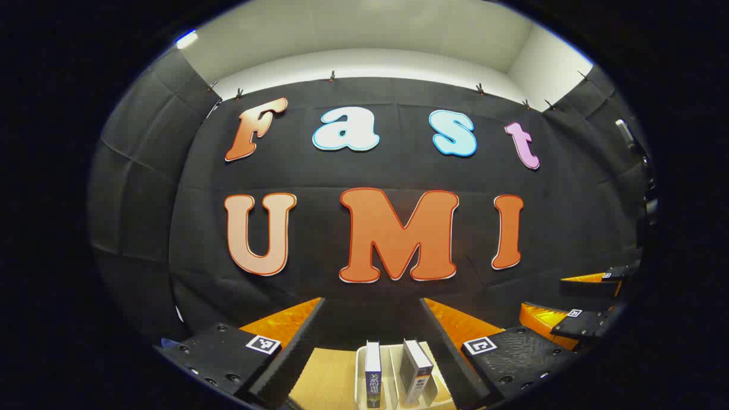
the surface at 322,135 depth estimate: 60.3 centimeters
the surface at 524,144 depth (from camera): 59.3 centimeters
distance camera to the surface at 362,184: 58.4 centimeters
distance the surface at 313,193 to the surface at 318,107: 38.2 centimeters
